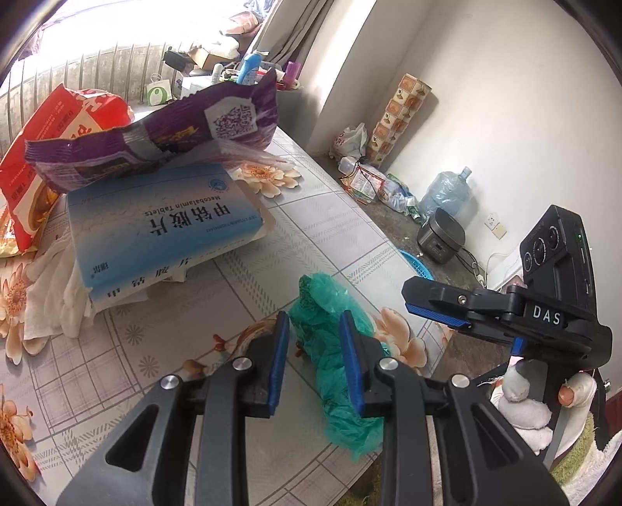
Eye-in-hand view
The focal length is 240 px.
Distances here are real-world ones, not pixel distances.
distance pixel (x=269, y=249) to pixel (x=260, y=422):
15.0 centimeters.
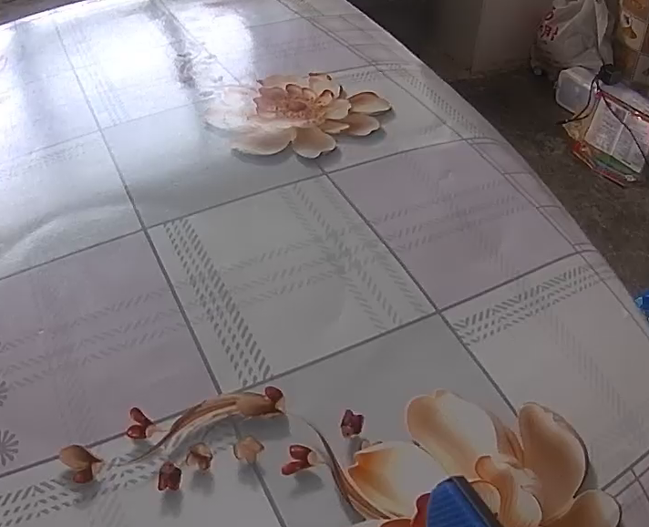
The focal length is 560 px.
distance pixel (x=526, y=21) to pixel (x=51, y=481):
156.5 centimeters.
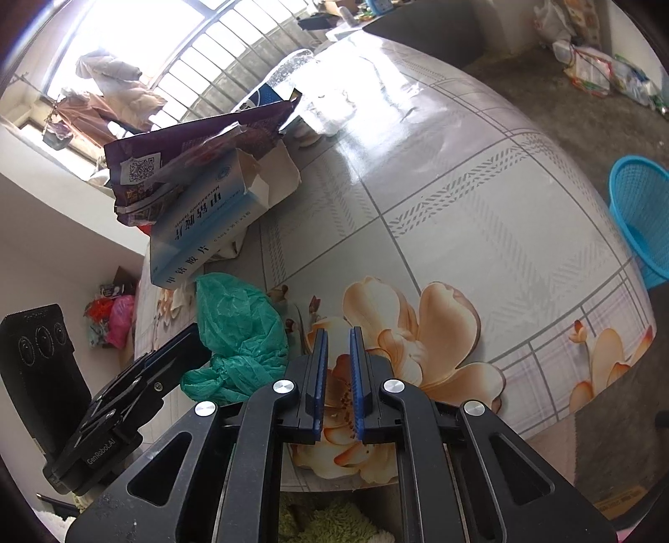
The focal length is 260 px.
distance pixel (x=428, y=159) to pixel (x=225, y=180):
15.1 centimeters.
